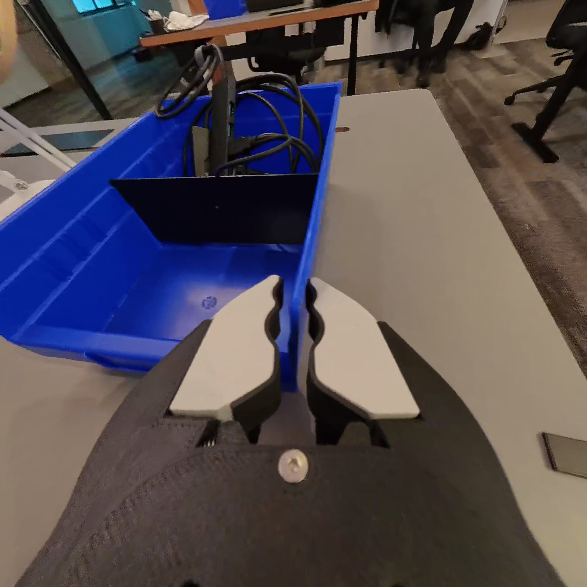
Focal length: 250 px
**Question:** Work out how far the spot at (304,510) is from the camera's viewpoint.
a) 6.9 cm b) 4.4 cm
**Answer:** b) 4.4 cm

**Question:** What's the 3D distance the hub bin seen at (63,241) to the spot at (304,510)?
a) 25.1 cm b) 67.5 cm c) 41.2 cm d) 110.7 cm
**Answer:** a) 25.1 cm

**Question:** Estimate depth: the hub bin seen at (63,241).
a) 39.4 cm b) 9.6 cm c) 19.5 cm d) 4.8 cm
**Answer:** c) 19.5 cm

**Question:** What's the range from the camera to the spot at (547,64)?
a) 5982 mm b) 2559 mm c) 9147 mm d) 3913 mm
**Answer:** b) 2559 mm

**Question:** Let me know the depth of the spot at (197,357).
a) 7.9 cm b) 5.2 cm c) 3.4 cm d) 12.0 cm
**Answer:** a) 7.9 cm

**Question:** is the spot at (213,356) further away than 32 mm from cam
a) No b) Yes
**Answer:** b) Yes

